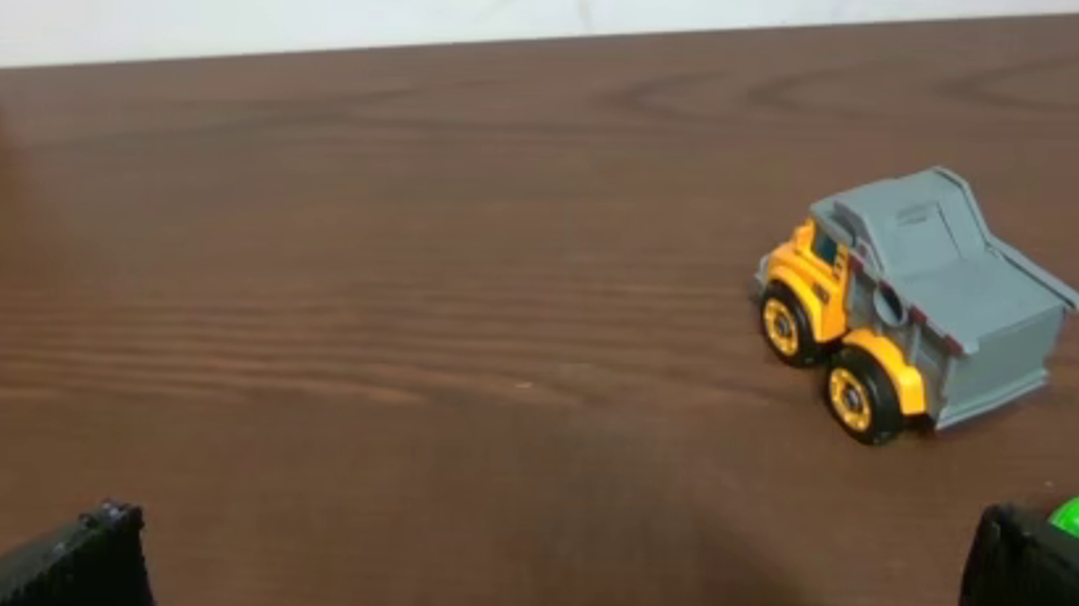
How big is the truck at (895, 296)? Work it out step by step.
True size ≈ 8.8 cm
Edges: (810, 212), (1003, 402)
Apparent size = sqrt((1003 - 810)^2 + (402 - 212)^2) = 271 px
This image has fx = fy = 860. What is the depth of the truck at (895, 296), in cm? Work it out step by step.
Depth = focal length * true size / apparent size = 860 * 8.8 / 271 = 27.9 cm
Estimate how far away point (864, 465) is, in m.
0.292
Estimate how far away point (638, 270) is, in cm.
39.1
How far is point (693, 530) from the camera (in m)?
0.277
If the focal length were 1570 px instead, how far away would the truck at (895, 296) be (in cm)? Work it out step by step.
Depth = focal length * true size / apparent size = 1570 * 8.8 / 271 = 51.0 cm
